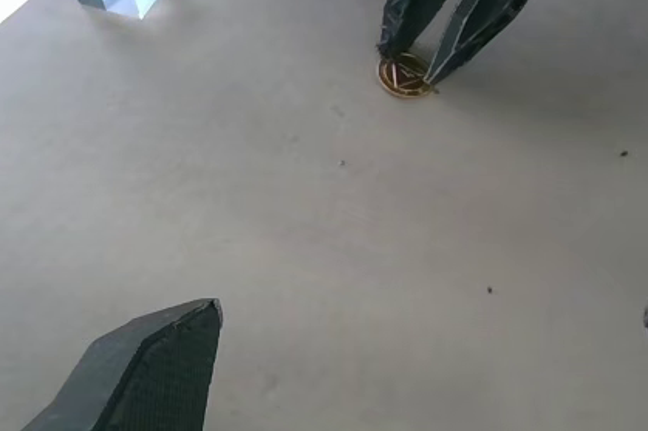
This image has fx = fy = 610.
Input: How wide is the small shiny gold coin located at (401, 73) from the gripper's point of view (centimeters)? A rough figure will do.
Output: 2 cm.
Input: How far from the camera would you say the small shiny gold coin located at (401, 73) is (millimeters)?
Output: 231 mm.
